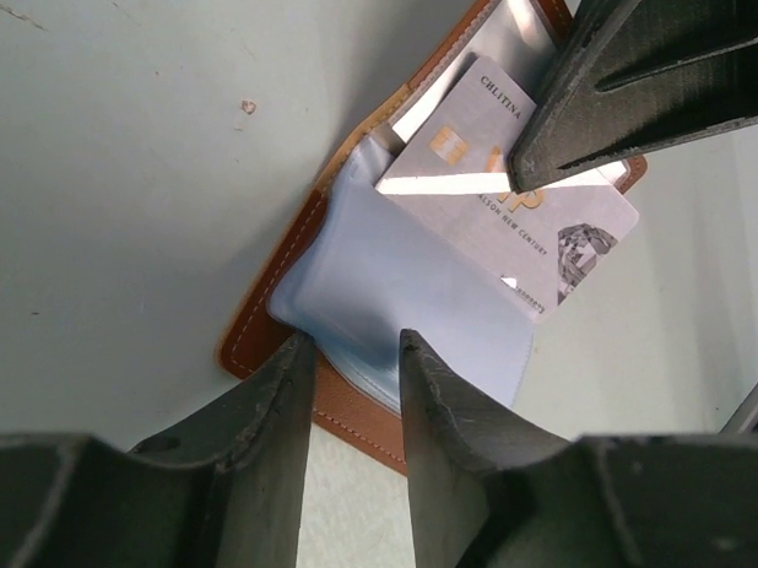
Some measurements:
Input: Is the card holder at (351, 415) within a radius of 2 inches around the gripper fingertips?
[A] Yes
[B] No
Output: A
